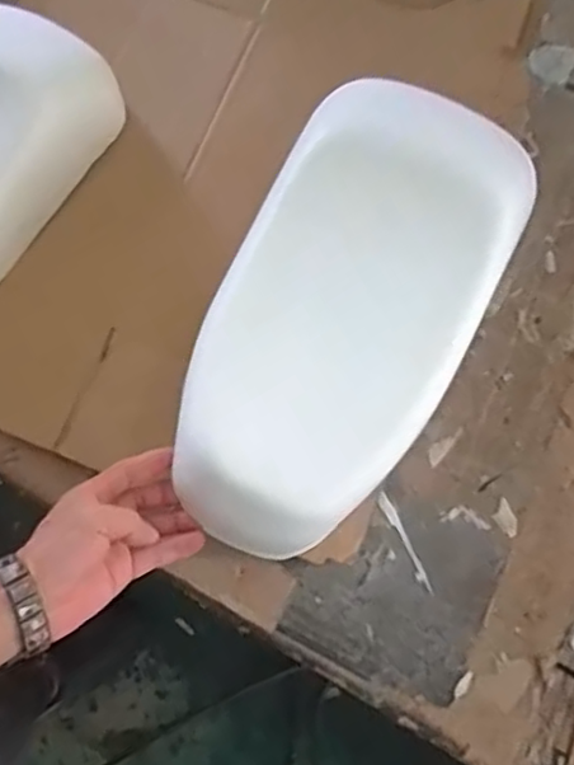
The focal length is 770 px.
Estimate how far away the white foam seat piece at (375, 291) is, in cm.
54.4
